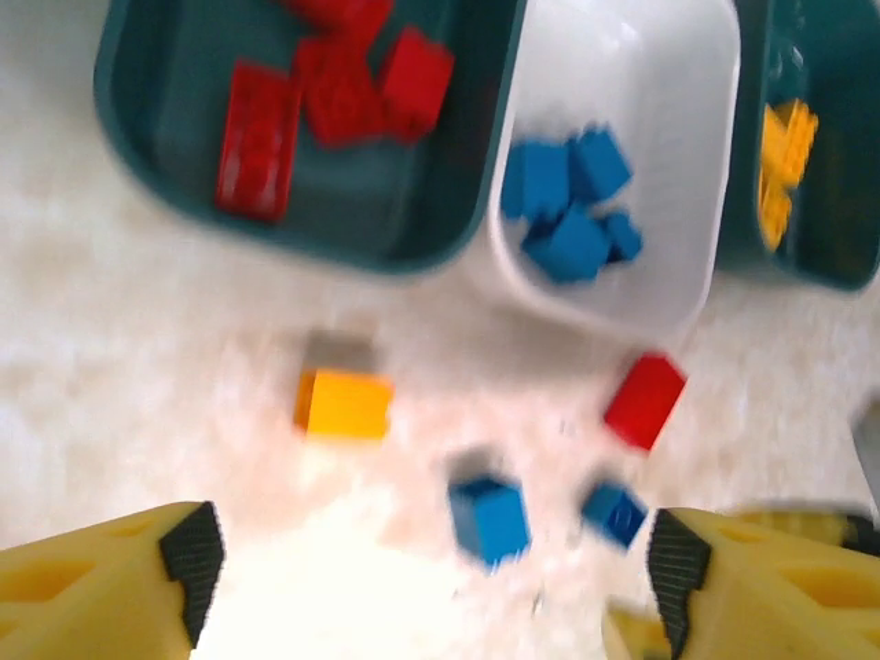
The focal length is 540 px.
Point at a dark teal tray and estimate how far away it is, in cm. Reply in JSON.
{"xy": [382, 206], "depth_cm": 30.2}
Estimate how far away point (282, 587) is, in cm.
27.7
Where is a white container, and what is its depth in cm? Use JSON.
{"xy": [646, 68], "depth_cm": 38.1}
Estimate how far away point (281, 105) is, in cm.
25.8
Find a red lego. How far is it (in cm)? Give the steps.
Position in the image: (640, 409)
Opposite edges: (623, 440), (667, 357)
Apparent size = sqrt((667 - 623)**2 + (440 - 357)**2) = 94 px
Physical size ~ 6.6 cm
Distance = focal length * physical size / apparent size = 540 * 6.6 / 94 = 37.9 cm
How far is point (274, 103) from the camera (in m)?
0.256
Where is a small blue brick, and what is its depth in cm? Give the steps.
Position in the image: (609, 509)
Opposite edges: (591, 495), (638, 529)
Apparent size = sqrt((638 - 591)**2 + (529 - 495)**2) = 58 px
Physical size ~ 3.8 cm
Distance = focal length * physical size / apparent size = 540 * 3.8 / 58 = 35.4 cm
